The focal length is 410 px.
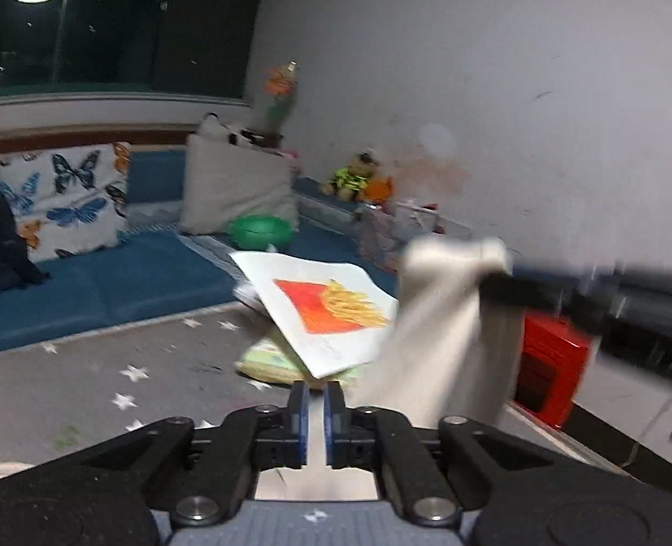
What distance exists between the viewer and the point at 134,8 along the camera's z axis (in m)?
1.880

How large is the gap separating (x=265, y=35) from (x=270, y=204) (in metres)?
1.410

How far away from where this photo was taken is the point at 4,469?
228 mm

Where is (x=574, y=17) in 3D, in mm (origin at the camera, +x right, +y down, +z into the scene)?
(928, -993, 1122)

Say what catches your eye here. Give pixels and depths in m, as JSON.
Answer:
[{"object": "blue sofa", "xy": [61, 297], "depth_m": 1.037}, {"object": "green bowl", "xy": [259, 230], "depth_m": 1.611}, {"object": "grey star rug", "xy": [44, 395], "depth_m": 0.324}, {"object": "red box", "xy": [552, 368], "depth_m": 1.112}, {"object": "beige pillow", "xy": [234, 183], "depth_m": 1.810}]

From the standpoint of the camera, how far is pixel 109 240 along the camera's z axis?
1415mm

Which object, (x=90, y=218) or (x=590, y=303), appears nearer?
(x=590, y=303)

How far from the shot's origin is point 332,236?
1928 mm

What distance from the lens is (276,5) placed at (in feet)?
7.522

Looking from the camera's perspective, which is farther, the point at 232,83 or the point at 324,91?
the point at 232,83

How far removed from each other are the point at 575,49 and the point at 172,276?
5.648 feet

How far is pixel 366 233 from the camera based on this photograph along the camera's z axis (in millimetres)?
1699

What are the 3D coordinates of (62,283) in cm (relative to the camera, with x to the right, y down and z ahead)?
(-89.7, 2.5, 111.3)

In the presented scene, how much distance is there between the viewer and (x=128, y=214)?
63.16 inches

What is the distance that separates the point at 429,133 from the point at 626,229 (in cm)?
93.6

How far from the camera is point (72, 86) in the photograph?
182.3 cm

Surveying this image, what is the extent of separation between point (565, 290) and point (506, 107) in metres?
1.527

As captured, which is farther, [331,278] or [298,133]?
[298,133]
